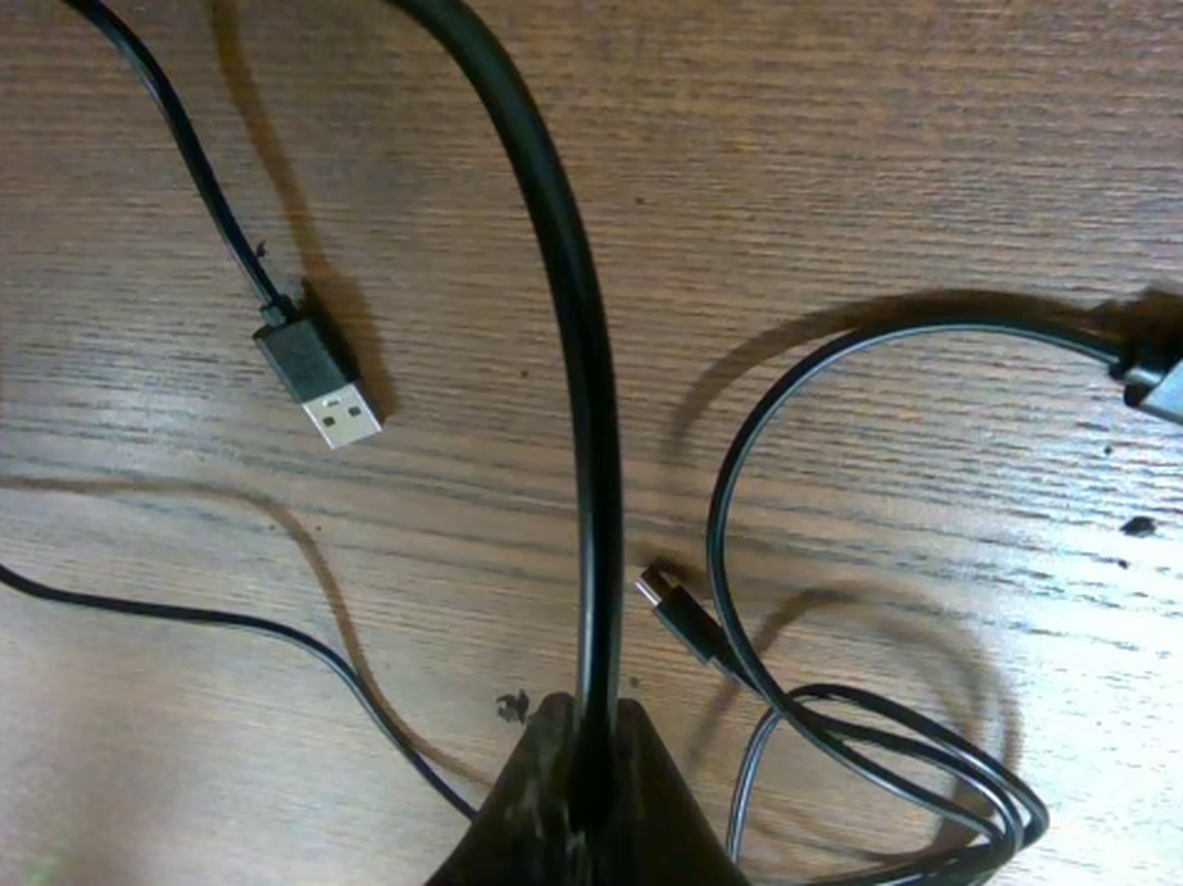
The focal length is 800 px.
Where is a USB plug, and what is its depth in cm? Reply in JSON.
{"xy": [307, 356], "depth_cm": 15.9}
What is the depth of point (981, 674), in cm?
17.1
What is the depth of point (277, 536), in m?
0.198
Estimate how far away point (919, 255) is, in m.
0.129
